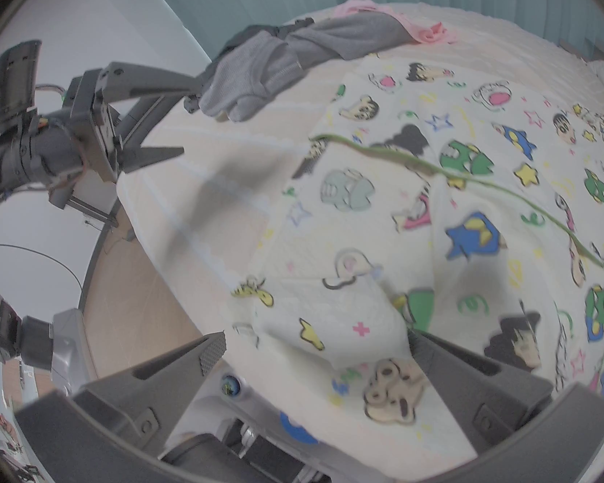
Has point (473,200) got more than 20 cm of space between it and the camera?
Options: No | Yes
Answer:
No
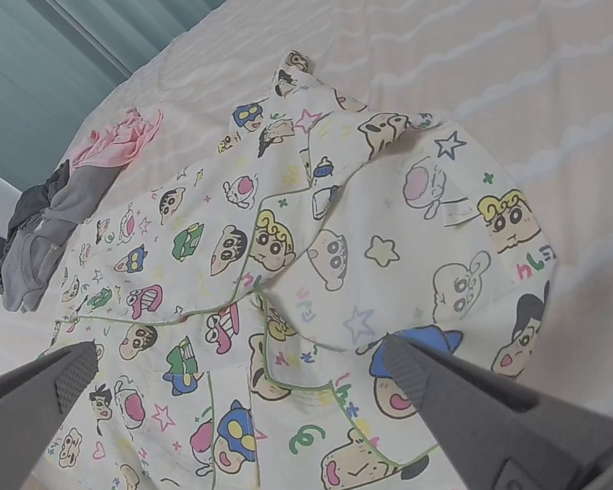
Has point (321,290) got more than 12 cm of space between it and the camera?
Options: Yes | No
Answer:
Yes
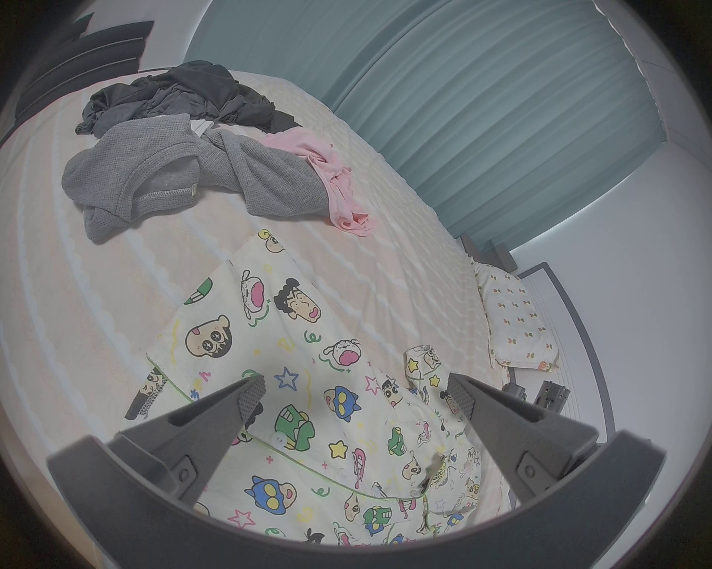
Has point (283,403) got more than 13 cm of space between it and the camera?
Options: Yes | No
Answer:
Yes
